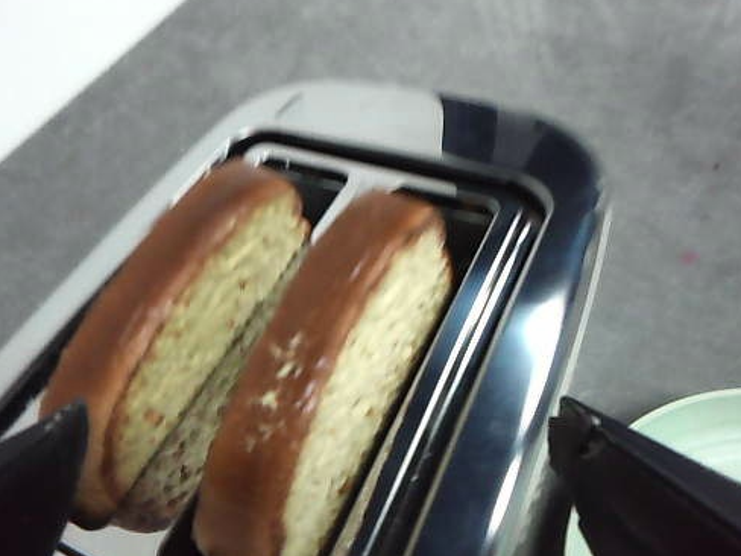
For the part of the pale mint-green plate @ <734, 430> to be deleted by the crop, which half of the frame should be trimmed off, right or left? Right.
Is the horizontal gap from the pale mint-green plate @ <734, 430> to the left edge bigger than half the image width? Yes.
